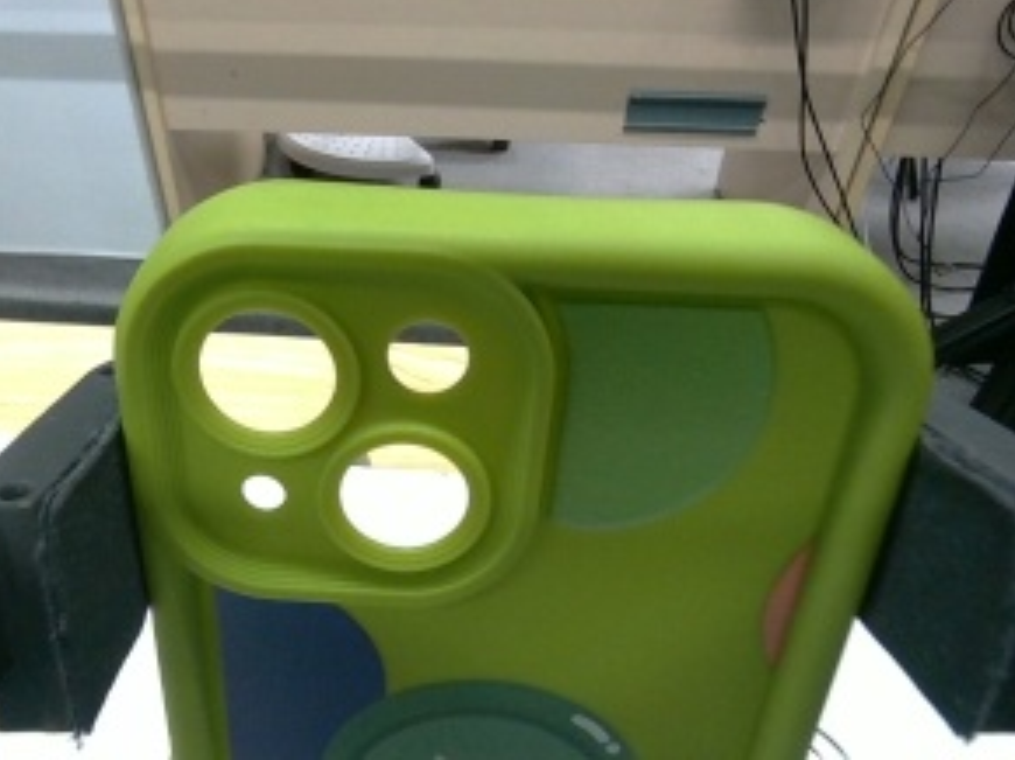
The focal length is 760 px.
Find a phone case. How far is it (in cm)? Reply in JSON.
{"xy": [659, 439], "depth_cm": 6.8}
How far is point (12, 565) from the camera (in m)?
0.06
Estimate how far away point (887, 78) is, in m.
1.14
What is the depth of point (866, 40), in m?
1.11
